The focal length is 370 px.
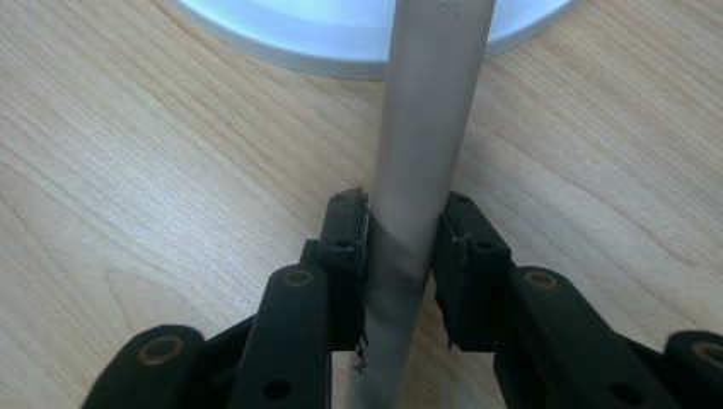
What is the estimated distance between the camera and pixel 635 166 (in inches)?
4.92

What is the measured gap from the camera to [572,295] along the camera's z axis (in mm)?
64

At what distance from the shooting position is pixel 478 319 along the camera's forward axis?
3.04 inches

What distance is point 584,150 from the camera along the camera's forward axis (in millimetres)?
125

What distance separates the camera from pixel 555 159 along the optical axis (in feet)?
0.411

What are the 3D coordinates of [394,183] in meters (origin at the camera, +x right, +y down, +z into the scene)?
(0.007, -0.004, 0.079)

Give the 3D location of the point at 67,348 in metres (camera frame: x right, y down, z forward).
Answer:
(-0.096, 0.047, 0.120)

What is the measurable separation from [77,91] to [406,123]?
0.123 metres

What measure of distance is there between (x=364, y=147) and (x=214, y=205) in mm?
54

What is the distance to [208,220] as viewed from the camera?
4.88 inches

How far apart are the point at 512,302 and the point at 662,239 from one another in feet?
0.300

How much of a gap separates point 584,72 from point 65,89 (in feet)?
0.591

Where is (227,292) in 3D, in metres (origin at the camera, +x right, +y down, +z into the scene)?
(-0.044, 0.029, 0.122)

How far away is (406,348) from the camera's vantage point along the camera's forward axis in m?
0.093

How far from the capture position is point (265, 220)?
0.124 meters

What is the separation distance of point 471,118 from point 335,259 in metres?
0.079

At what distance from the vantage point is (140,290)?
0.399 feet

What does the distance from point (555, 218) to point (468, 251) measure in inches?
2.57
